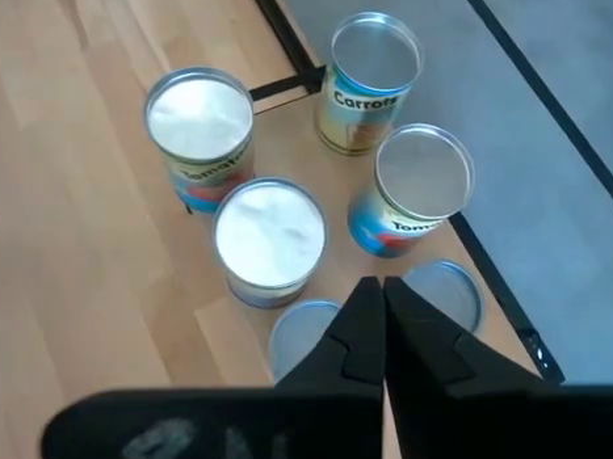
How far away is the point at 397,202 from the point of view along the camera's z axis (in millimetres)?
267

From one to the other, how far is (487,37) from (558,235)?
87.9 cm

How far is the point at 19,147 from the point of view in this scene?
0.508 metres

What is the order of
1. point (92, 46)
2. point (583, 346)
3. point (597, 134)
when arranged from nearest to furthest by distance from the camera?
point (92, 46)
point (583, 346)
point (597, 134)

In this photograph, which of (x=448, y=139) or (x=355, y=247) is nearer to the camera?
(x=448, y=139)

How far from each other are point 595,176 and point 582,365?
0.729m

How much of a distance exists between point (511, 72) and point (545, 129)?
27.6 centimetres

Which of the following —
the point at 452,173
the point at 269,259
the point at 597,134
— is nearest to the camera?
the point at 269,259

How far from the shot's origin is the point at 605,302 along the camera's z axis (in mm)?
1420

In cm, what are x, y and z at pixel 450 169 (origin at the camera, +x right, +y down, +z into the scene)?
(9.6, -4.0, 27.9)

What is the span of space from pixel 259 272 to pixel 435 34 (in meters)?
1.764

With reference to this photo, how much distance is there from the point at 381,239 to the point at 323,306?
0.074 m

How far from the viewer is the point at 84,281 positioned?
47.0 centimetres

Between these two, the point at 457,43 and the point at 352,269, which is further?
the point at 457,43

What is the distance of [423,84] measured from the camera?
1.625m

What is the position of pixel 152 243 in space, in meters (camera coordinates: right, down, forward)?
(-0.170, 0.015, 0.489)

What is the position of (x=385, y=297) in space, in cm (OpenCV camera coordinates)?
(1.8, 1.5, 9.6)

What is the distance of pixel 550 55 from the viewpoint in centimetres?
174.6

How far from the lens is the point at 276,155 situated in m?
0.373

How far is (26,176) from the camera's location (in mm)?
499

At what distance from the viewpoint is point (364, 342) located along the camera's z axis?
7.1cm

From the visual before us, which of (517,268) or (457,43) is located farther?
(457,43)

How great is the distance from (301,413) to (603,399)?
2.5 centimetres
